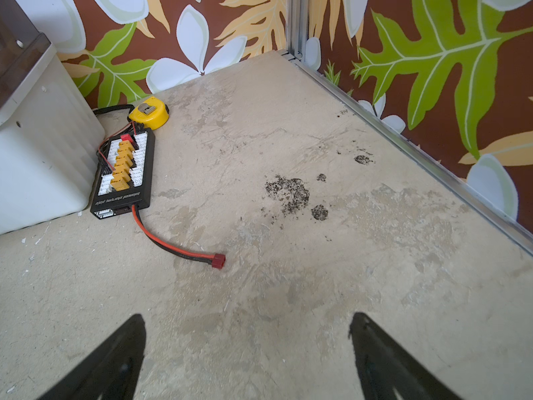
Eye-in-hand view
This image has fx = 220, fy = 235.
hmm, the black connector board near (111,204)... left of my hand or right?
Left.

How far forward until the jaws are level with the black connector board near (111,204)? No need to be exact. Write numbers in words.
Eighteen centimetres.

